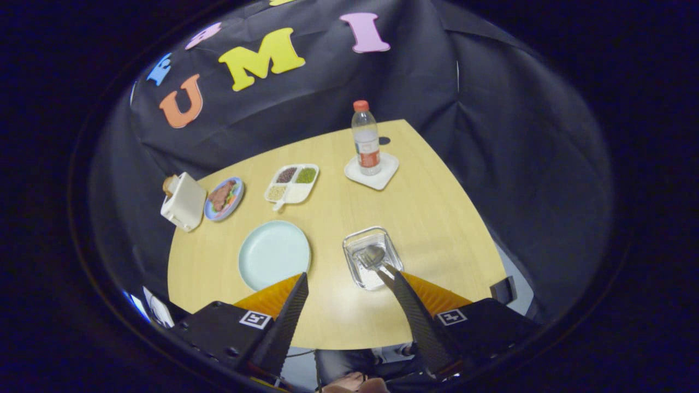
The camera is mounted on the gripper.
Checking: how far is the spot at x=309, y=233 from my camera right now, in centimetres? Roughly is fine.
40 cm.
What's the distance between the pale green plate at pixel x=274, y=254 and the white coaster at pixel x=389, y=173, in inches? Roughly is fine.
15 in.
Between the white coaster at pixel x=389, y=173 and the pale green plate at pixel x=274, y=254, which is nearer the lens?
The pale green plate.
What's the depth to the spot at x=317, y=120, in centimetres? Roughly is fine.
73 cm.
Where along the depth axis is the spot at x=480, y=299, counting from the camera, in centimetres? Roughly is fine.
22 cm.
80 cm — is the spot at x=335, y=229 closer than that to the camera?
Yes.
